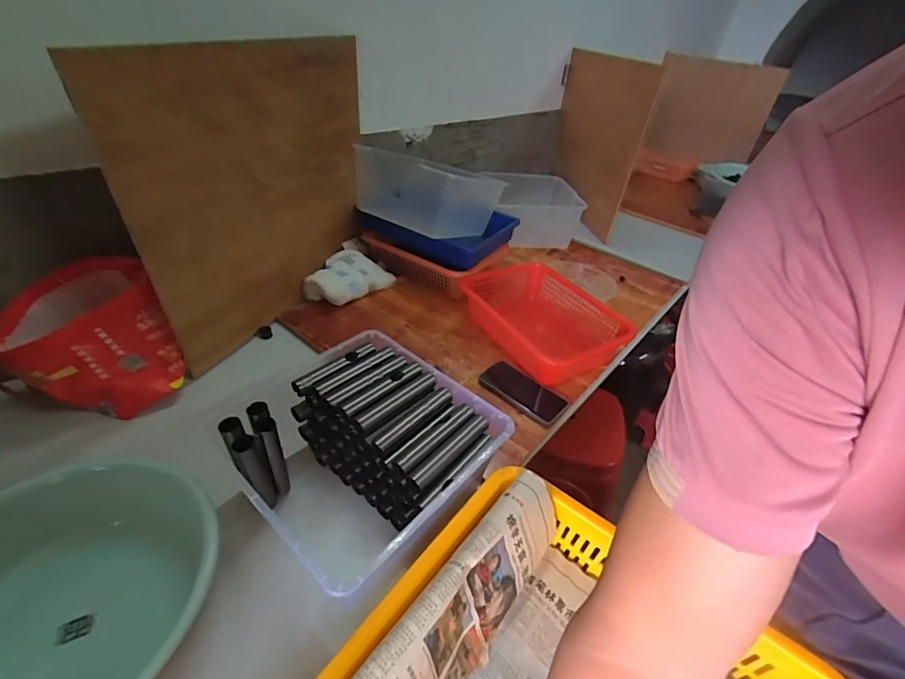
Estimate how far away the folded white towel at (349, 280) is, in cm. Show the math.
Edge pixels: (304, 296), (380, 266)
Physical size ≈ 19.6 cm
Apparent size = √((380 − 304)² + (296 − 266)²) = 82 px
Focal length ≈ 420 px
Depth = focal length × physical size / apparent size = 420 × 19.6 / 82 = 100.4 cm
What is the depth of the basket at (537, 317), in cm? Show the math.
Edge pixels: (497, 268), (598, 368)
Physical size ≈ 31.3 cm
Apparent size = √((598 − 497)² + (368 − 268)²) = 142 px
Depth = focal length × physical size / apparent size = 420 × 31.3 / 142 = 92.6 cm
